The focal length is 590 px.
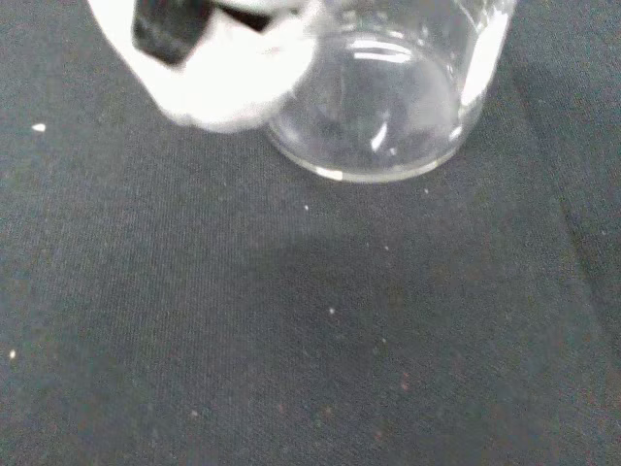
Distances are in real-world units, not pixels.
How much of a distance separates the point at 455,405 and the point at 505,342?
0.068 ft

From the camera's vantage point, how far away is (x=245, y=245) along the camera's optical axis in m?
0.154

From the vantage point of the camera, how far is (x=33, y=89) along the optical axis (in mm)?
179

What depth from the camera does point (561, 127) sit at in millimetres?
180

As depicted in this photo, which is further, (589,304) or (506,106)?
(506,106)

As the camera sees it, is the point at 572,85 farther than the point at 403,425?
Yes

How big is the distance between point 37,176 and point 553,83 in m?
0.158

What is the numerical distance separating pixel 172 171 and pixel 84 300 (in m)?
0.042

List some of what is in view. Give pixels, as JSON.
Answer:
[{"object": "beaker", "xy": [374, 108]}]

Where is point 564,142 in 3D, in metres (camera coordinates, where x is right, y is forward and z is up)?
(0.074, 0.176, 0.027)

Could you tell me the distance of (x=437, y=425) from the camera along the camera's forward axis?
0.131 metres

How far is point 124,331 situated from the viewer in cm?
14.1

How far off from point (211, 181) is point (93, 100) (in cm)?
4.6

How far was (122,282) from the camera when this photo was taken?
0.148 meters

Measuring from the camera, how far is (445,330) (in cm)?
14.3

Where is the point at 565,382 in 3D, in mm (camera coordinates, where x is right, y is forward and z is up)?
(58, 137, -34)

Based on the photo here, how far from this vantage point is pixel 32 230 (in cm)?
15.5

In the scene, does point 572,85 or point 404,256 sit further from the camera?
point 572,85
